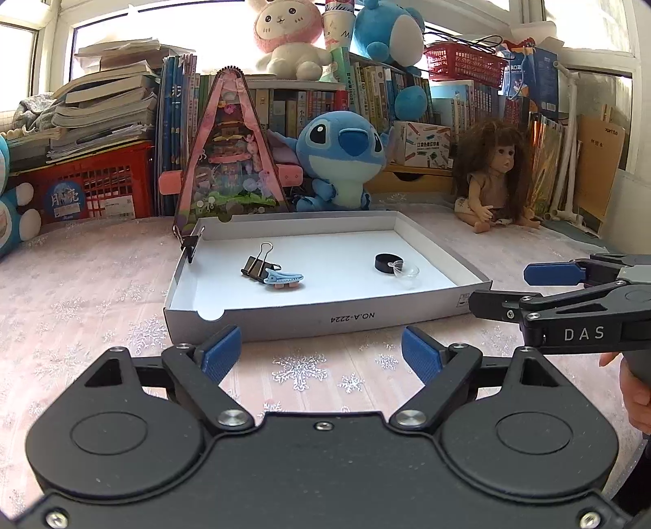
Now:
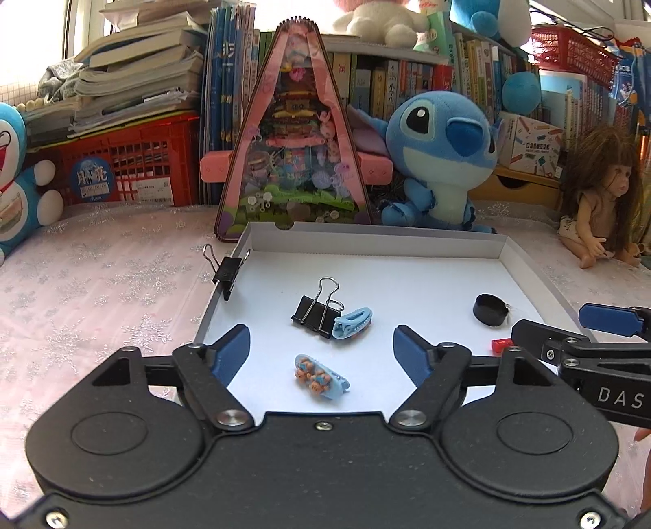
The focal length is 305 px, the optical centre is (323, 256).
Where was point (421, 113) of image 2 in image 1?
[320, 128]
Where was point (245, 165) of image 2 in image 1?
[193, 178]
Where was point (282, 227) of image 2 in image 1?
[224, 221]
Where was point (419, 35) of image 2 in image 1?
[325, 67]
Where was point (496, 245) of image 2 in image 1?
[390, 219]
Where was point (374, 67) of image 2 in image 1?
[288, 98]
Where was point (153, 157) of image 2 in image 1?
[118, 179]
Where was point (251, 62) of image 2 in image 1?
[194, 100]
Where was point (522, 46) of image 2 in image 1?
[415, 64]
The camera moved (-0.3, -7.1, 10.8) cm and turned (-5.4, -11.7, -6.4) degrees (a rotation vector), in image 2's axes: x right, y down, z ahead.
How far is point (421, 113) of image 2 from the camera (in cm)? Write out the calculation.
Same point in image 1: (320, 128)
Lens distortion: too large to triangulate
Estimated depth: about 30.0 cm
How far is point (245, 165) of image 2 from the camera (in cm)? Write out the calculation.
Same point in image 1: (193, 178)
Lens distortion: too large to triangulate
Estimated depth: about 30.9 cm
